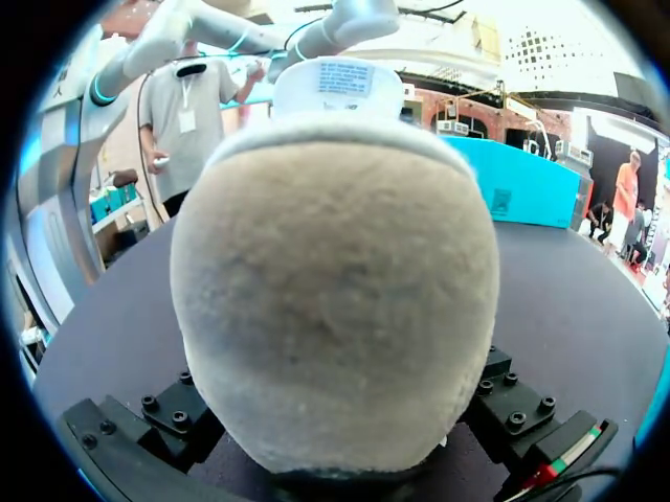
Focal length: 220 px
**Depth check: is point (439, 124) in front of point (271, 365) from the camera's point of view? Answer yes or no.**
No

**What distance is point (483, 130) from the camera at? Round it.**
4.3 meters

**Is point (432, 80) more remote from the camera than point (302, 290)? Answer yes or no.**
Yes

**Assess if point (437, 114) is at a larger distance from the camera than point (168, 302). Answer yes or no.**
Yes

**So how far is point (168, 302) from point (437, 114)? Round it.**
6.2 meters

